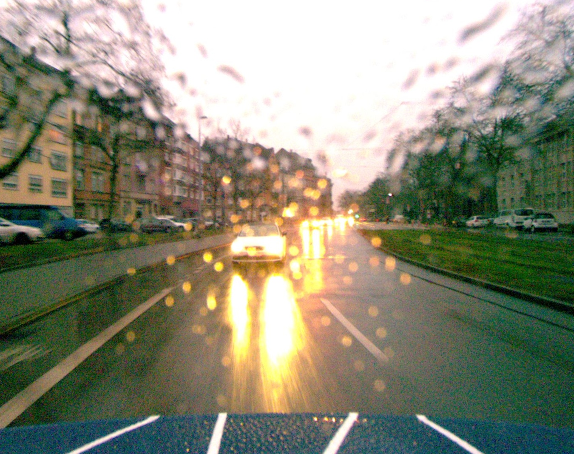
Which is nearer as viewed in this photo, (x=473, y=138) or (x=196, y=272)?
(x=196, y=272)

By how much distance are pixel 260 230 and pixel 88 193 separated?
113 ft

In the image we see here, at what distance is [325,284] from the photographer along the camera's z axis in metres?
9.83

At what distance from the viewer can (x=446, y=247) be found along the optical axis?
17546 mm

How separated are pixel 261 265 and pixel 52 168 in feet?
102

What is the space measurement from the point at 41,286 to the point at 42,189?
3050cm

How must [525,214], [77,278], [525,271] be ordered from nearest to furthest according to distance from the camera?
[77,278] → [525,271] → [525,214]

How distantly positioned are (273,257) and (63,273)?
6666 millimetres

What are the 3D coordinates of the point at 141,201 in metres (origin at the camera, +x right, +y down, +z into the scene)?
(-20.75, -3.51, 51.69)

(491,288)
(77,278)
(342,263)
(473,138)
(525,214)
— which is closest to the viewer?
(491,288)

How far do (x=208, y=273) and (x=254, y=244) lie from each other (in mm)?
2332

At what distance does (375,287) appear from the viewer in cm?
930

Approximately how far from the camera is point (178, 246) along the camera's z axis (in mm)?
20384

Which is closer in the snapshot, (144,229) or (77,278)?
(77,278)

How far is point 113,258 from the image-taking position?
14.1 metres

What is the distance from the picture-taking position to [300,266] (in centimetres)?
1304

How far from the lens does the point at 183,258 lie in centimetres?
1614

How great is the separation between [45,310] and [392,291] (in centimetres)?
710

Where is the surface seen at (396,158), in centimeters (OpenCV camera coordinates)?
(2056, -1358, 8150)

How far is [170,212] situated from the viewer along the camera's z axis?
60740 mm

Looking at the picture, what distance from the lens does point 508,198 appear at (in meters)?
68.5

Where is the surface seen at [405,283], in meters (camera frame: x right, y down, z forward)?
(2.66, 1.33, 9.78)

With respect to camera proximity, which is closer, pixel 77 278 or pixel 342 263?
pixel 77 278
